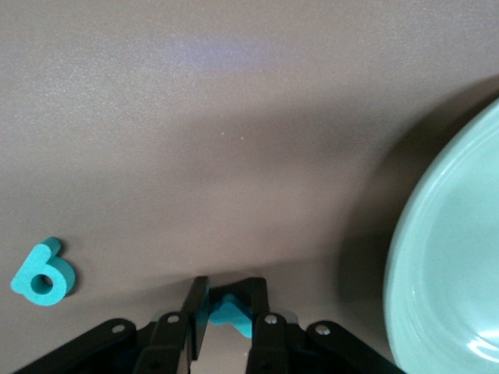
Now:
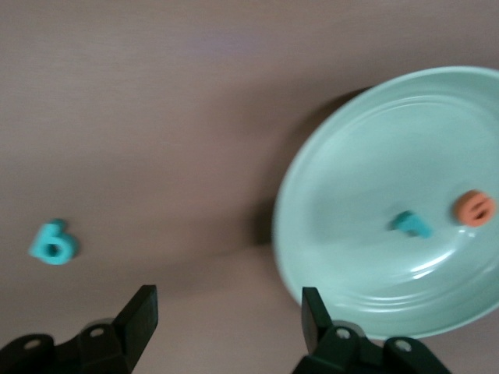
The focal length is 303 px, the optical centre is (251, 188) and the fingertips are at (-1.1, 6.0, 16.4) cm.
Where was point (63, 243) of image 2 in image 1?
[57, 274]
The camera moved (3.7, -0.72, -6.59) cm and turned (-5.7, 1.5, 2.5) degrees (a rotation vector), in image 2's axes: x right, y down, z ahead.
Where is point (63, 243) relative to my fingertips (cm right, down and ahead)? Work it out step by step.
Match in image 1: (57, 274)
Lens distortion: small
Corrected for the turn = (57, 274) rotated by (5.7, -1.5, -2.5) degrees = (54, 252)
Disparity in x = 54 − 63 = -9 px, too small to triangulate
Depth ≈ 21.7 cm
Right of the camera = (x − centre x) × depth ÷ focal length = (63 − 251) × 21.7 ÷ 303 = -13.5 cm
Down from the camera = (y − centre y) × depth ÷ focal length = (243 − 188) × 21.7 ÷ 303 = 3.9 cm
From the fingertips = (right, down, depth) − fingertips = (-13.5, 3.9, 21.7) − (-1.1, 6.0, 16.4) = (-12.4, -2.1, 5.3) cm
Between the fingers? no
